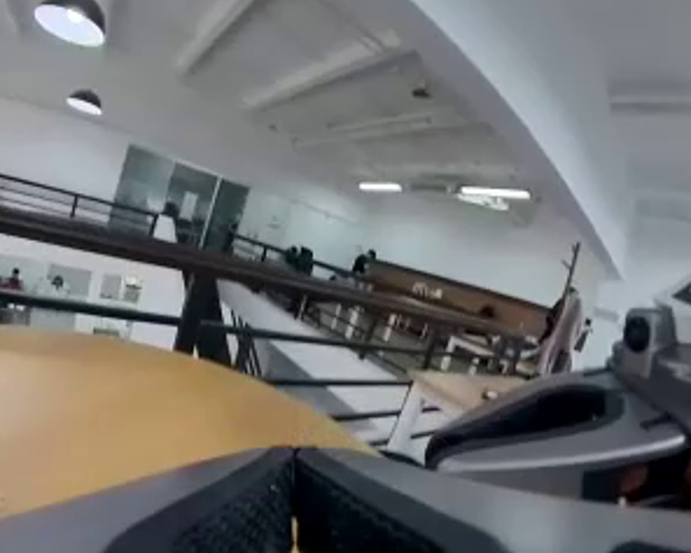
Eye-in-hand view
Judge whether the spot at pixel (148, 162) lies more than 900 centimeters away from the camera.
no
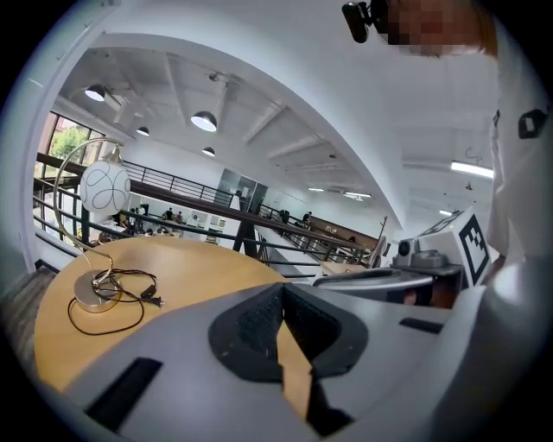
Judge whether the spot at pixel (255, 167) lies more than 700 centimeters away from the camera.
no
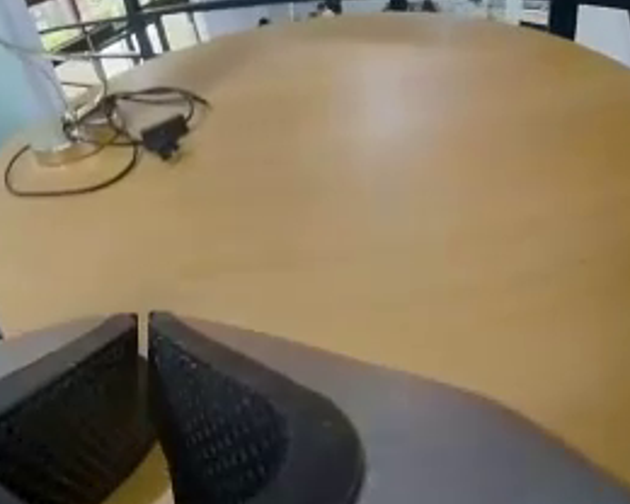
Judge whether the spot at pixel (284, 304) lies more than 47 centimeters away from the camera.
no
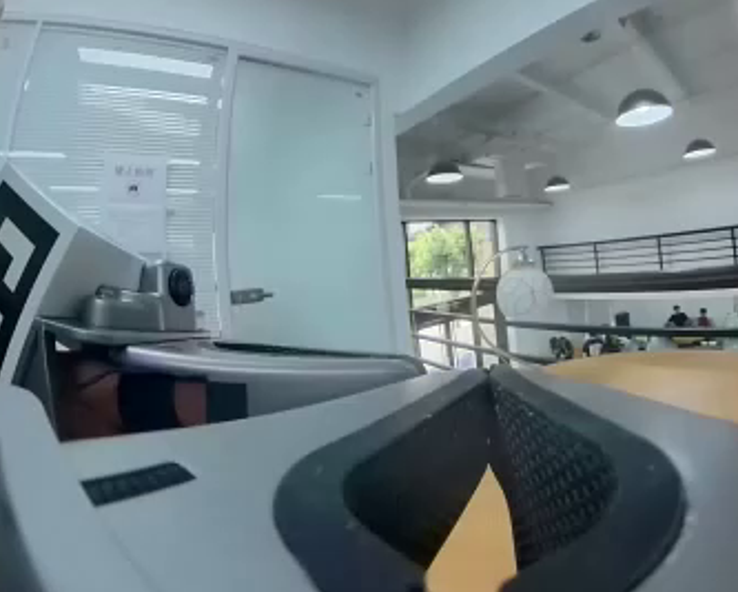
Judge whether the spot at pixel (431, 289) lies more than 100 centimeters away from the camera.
yes
